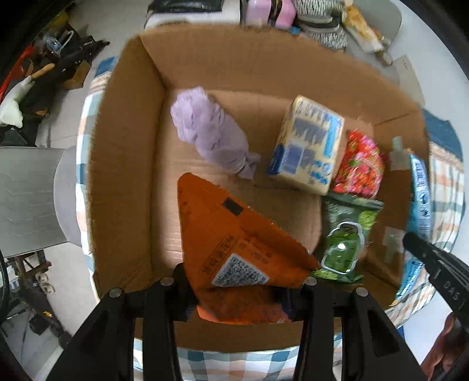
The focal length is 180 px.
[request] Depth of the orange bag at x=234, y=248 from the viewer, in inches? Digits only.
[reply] 2.8
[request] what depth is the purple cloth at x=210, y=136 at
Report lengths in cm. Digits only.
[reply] 15.2
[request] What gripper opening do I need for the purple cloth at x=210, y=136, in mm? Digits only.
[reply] 47
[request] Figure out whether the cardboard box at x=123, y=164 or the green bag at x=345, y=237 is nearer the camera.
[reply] cardboard box
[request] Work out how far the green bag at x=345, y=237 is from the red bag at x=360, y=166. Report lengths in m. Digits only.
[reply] 0.096
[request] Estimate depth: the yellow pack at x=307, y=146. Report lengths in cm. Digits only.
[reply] 16.5
